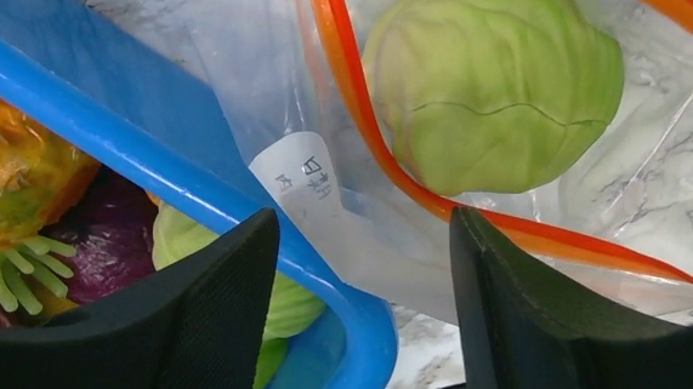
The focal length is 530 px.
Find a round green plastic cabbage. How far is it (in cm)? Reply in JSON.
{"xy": [493, 68], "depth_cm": 16.3}
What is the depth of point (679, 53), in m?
0.250
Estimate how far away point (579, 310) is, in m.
0.075
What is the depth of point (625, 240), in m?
0.287
